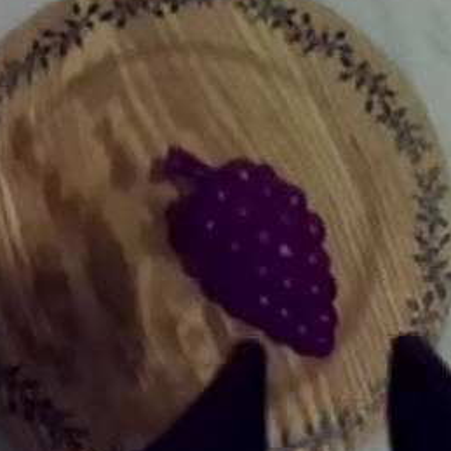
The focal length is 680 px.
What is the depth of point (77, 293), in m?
0.378
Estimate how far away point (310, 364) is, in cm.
39.3
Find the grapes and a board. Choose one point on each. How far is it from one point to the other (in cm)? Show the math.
Grapes: pixel (249, 249), depth: about 37.3 cm
Board: pixel (80, 183), depth: about 39.2 cm
Gap in the image plane: about 11.1 cm
Depth gap = 39.2 - 37.3 = 1.9 cm
Straight-line distance = sqrt(gap in the image plane^2 + depth gap^2) = sqrt(11.1^2 + 1.9^2) = 11.3 cm
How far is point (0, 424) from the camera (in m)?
0.346
